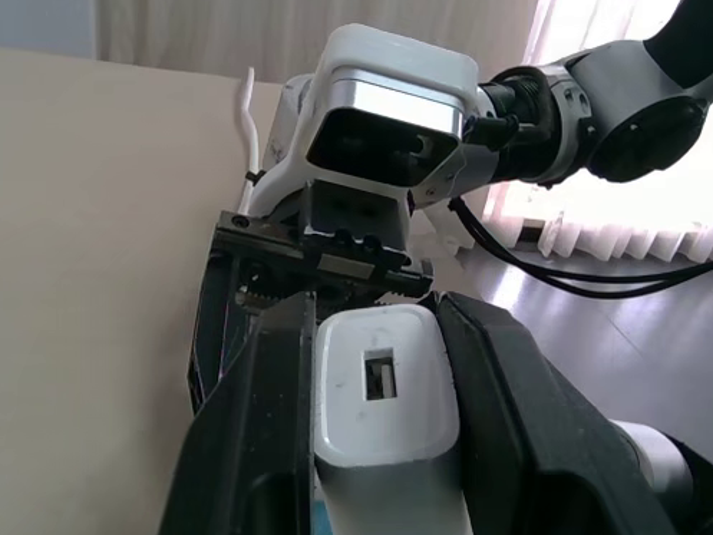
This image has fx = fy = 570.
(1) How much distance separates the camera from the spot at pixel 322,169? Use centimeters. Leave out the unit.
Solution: 19.0
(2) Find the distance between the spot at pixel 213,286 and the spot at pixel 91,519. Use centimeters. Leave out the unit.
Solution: 7.6
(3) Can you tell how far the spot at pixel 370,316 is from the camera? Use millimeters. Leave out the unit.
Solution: 96
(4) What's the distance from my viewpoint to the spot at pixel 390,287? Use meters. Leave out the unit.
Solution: 0.196
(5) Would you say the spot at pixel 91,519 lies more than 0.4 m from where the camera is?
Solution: Nope.
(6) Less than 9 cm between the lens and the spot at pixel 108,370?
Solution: Nope.
